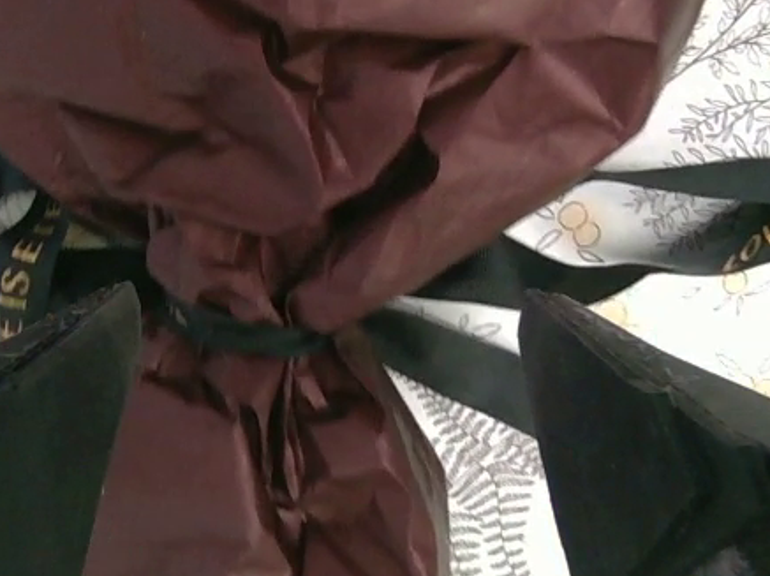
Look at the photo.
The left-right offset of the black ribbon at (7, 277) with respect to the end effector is 0.102 m to the left.
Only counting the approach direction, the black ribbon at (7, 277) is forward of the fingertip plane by 0.057 m.
